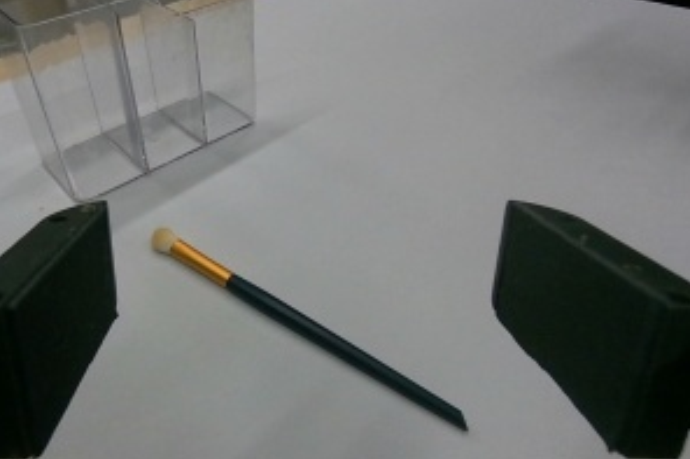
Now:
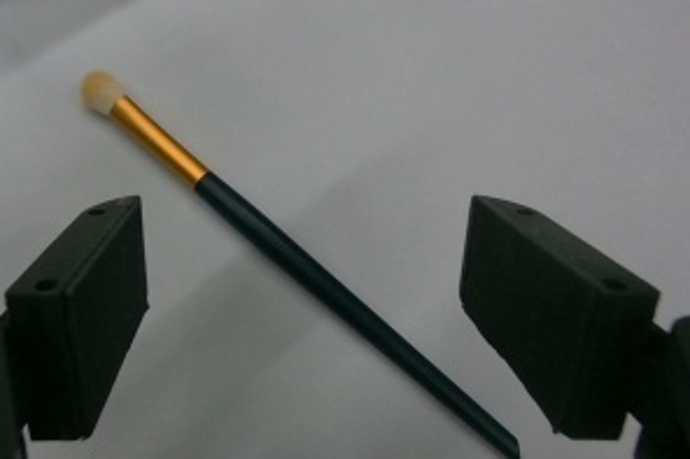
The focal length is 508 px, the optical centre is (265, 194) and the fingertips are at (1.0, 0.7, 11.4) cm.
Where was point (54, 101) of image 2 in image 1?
[134, 248]
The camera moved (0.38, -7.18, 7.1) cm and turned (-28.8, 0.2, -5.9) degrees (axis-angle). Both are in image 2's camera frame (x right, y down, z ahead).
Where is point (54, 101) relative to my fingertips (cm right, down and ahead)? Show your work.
Same point in image 1: (134, 248)
Lens distortion: small
With the camera's turn undone = (134, 248) rotated by (28.8, -0.2, 5.9) degrees = (130, -34)
Shift in y = -34 - 101 = -135 px
Pixels from centre = -34 - 194 = -228 px
Depth = (focal length * move down - pixels from centre * move ahead) / shift = (508 * (-7.18) - (-228) * 7.1) / (-135) = (-3647.44 - (-1618.8)) / (-135) = -2028.64 / (-135) = 15.0 cm
Right of the camera = (x - centre x) * depth / focal length = (54 - 265) * 15.0 / 508 = -6.2 cm
Down from the camera = (y - centre y) * depth / focal length = (101 - 194) * 15.0 / 508 = -2.7 cm
From the fingertips = (right, down, depth) - fingertips = (-6.2, -2.7, 15.0) - (1.0, 0.7, 11.4) = (-7.2, -3.4, 3.6) cm
Between the fingers? no
